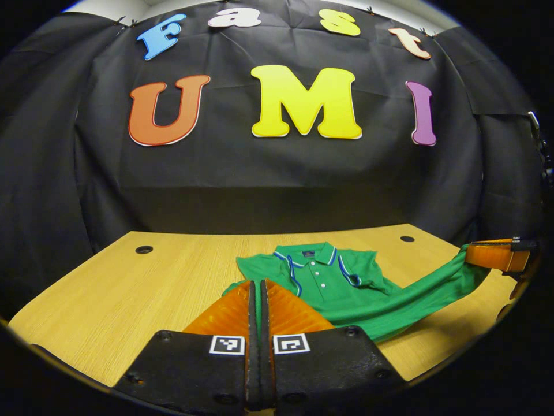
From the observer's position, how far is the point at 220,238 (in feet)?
1.89

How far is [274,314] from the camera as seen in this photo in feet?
0.29

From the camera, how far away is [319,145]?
0.55m

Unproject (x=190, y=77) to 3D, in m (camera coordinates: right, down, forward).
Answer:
(-0.283, -0.518, 0.435)

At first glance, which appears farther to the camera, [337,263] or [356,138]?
[356,138]

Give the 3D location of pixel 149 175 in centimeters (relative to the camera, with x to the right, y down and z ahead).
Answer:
(-41.1, -12.1, 48.8)

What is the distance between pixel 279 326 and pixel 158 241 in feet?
1.98

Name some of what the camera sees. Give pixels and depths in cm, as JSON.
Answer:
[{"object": "soft green knit polo shirt", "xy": [355, 289], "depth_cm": 31.9}, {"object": "light wooden desk", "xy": [124, 300], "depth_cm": 22.7}]

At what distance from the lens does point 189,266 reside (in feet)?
1.33

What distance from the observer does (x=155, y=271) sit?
14.03 inches

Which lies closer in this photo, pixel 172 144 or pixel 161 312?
pixel 161 312

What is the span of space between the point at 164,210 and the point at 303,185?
1.505 ft

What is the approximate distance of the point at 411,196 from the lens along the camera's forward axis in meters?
0.61

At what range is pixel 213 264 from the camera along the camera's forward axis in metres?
0.42

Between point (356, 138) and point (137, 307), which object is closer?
point (137, 307)

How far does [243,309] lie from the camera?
9.2cm

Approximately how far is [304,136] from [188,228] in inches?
19.86

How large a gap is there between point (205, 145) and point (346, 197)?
498 mm
